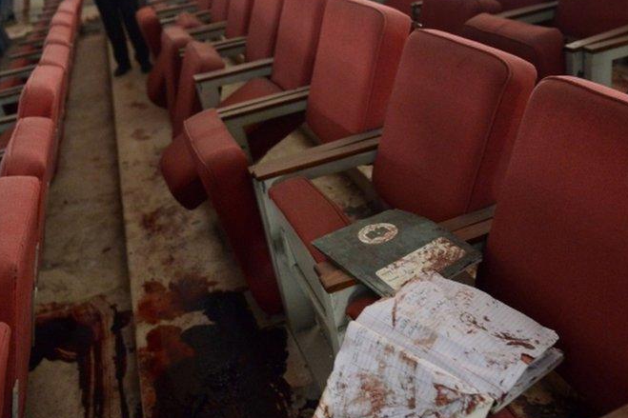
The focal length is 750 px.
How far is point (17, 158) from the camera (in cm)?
170.4
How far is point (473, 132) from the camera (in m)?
1.507
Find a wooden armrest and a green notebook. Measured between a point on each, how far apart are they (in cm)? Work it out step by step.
Wooden armrest: at (455, 225), depth ~ 149.9 cm
Green notebook: at (395, 250), depth ~ 143.2 cm
Offset in the image plane ~ 13.2 cm
Depth offset = 149.9 - 143.2 = 6.7 cm
Total distance = sqrt(offset in the image plane**2 + depth offset**2) = sqrt(13.2**2 + 6.7**2) = 14.8 cm
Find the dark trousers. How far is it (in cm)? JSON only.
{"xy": [119, 15], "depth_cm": 483.1}
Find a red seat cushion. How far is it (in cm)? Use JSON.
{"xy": [627, 233], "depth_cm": 115.2}
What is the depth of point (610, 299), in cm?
118.8
